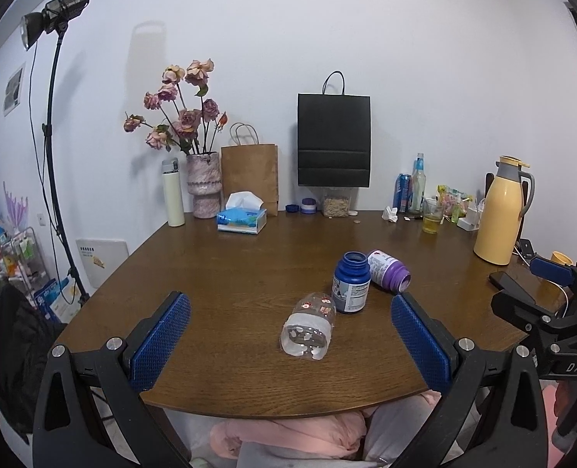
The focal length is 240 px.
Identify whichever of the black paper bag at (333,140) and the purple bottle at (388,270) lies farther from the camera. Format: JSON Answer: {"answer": "black paper bag"}
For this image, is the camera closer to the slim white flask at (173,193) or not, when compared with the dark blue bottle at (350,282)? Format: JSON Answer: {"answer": false}
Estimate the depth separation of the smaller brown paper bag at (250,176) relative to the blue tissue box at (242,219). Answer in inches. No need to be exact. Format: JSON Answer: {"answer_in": 5}
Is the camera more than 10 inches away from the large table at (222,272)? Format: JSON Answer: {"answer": true}
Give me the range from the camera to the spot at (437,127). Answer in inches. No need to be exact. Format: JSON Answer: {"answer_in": 32}
